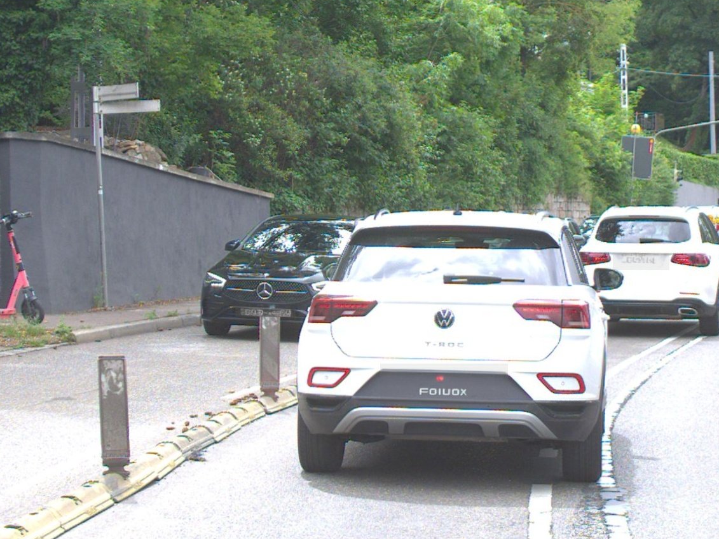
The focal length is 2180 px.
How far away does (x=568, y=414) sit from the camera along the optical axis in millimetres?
11617

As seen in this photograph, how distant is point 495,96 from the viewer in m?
56.7

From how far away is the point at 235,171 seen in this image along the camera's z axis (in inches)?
1404

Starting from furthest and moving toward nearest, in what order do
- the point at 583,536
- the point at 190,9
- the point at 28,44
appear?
1. the point at 190,9
2. the point at 28,44
3. the point at 583,536

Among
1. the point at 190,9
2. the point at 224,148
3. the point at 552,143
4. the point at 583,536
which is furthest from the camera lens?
the point at 552,143

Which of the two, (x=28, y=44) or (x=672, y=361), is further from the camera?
(x=28, y=44)

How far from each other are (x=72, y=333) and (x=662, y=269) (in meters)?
7.65

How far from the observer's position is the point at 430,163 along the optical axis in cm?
4641

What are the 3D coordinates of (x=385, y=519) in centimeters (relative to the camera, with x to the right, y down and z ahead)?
(13, 126, 1111)

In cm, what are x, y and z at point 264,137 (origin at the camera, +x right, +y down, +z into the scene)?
(-166, -231, 3827)

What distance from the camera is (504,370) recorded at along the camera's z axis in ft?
38.3

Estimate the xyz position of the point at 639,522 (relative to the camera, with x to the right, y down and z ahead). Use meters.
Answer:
(1.44, 1.30, 11.26)

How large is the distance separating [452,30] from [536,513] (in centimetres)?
3978

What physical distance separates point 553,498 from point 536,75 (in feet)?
170

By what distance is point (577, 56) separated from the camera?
66833mm

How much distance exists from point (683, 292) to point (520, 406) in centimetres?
1532

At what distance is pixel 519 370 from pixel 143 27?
1834cm

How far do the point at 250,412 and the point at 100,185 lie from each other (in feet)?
38.8

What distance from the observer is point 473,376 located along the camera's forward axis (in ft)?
38.0

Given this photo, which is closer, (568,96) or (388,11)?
(388,11)

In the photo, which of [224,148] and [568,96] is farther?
[568,96]

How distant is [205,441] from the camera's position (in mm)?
13802

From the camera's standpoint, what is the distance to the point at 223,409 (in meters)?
16.8
